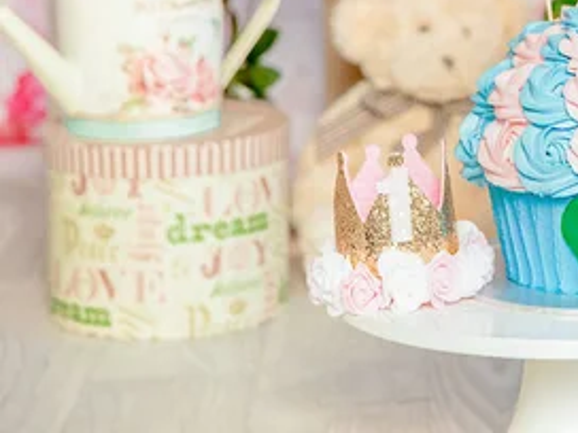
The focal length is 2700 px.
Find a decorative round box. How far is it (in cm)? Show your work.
Location: (171, 230)
Edges: (49, 274), (285, 187)
Apparent size = sqrt((285 - 49)^2 + (274 - 187)^2) = 252 px
Actual size ≈ 21.2 cm
Depth = focal length * actual size / apparent size = 2700 * 21.2 / 252 = 227.1 cm
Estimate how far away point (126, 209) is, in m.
2.271
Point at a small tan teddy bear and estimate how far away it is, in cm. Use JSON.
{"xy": [406, 79], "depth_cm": 249.2}
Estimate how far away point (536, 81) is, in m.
1.909
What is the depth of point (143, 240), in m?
2.272
